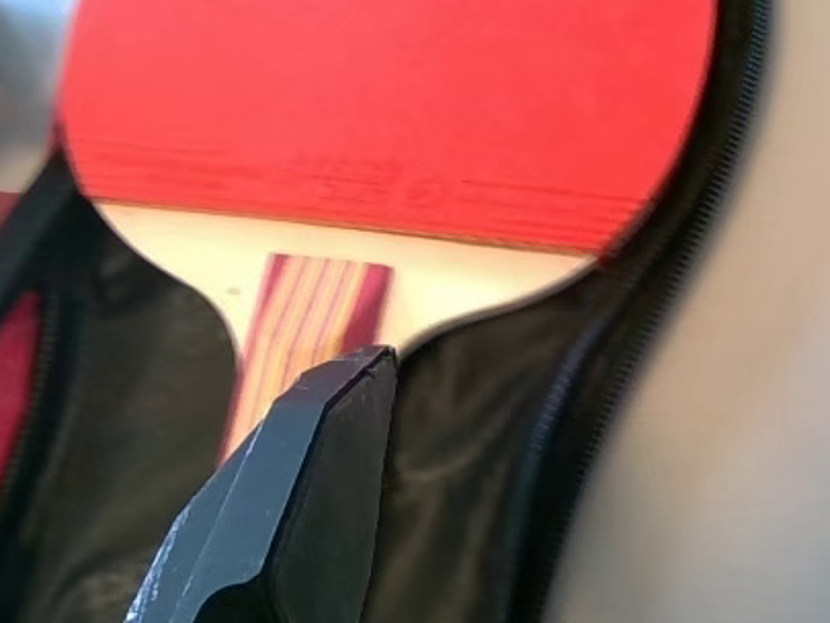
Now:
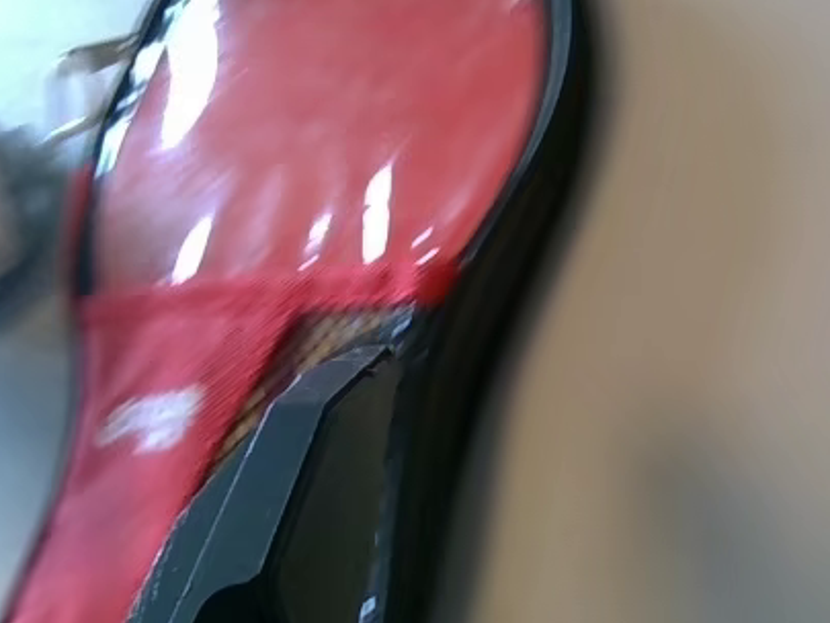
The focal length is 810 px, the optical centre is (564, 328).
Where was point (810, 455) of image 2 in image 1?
out of view
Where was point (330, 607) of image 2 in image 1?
on the gripper
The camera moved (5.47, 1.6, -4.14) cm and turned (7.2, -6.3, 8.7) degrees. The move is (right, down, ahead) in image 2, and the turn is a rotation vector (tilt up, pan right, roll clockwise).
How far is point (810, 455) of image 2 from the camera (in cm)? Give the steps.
Same point in image 1: out of view, so can't triangulate
Depth by eye ≈ 17.5 cm
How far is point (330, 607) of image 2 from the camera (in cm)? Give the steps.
Same point in image 1: it moves with the camera, so can't triangulate
Depth by eye ≈ 9.0 cm
